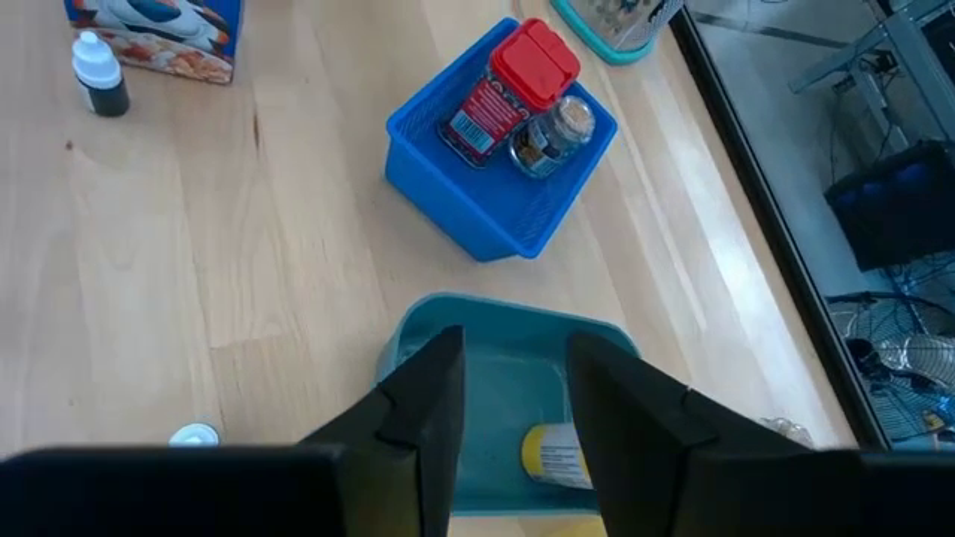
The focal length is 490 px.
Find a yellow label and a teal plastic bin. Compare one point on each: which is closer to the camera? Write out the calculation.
Yellow label: pixel (555, 454), depth ≈ 26.8 cm
Teal plastic bin: pixel (500, 375), depth ≈ 30.6 cm
Comparison: 26.8 < 30.6
Closer to the camera: yellow label
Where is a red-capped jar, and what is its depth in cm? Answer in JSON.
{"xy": [508, 90], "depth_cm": 29.0}
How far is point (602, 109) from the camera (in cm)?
35.5
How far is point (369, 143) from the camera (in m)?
0.32
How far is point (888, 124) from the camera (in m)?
2.50
